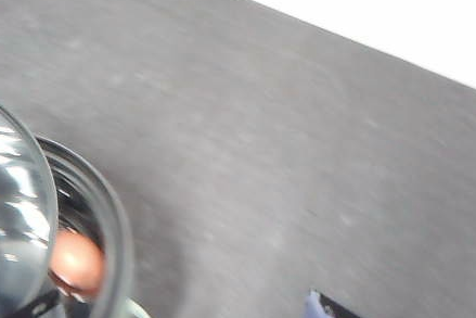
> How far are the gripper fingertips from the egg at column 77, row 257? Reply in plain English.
Distance from the fingertips to the egg at column 77, row 257: 11.7 inches.
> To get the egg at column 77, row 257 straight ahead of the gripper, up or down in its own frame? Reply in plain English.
It's down in the gripper's frame.
